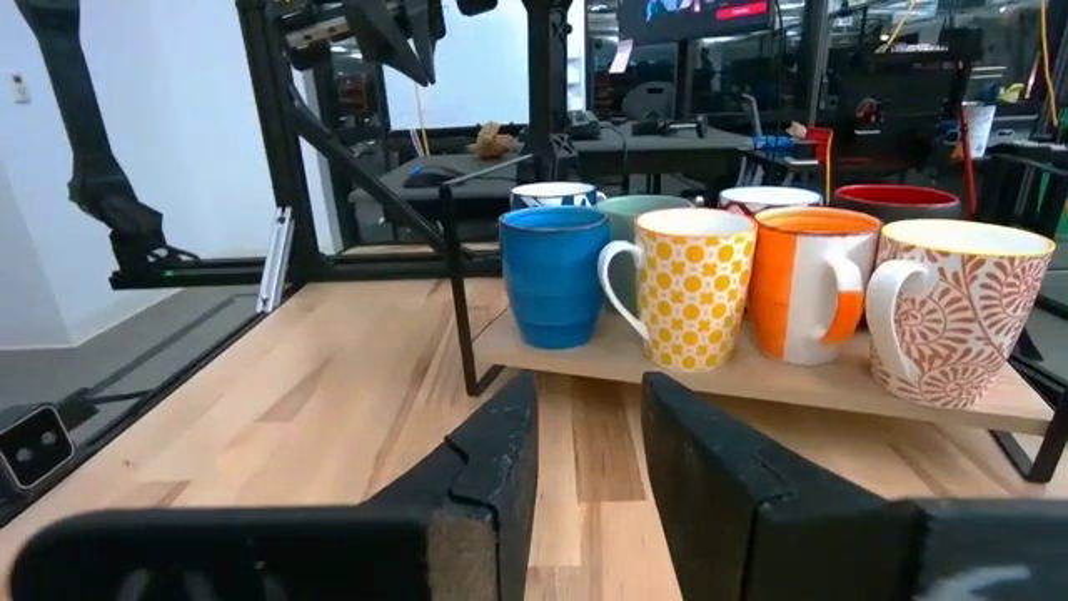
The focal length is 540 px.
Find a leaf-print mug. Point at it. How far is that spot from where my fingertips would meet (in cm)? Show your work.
Where the fingertips would meet: pixel (597, 394), depth ~ 10.9 cm
Leaf-print mug: pixel (958, 274), depth ~ 30.2 cm
Forward = object depth - fingertip depth = 30.2 - 10.9 = 19.3 cm
Right of the fingertips ~ 22.2 cm
Down from the fingertips ~ -3.4 cm
Straight-line distance = sqrt(forward**2 + right**2 + down**2) = sqrt(19.3**2 + 22.2**2 + (-3.4)**2) = 29.6 cm
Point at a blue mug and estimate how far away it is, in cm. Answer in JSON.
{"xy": [554, 236], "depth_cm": 38.9}
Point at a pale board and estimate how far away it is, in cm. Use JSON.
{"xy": [836, 384], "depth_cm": 37.6}
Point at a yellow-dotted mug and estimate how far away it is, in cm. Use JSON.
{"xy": [691, 249], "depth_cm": 35.2}
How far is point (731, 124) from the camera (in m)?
3.473
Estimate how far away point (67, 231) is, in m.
2.560
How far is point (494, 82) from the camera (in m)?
2.788
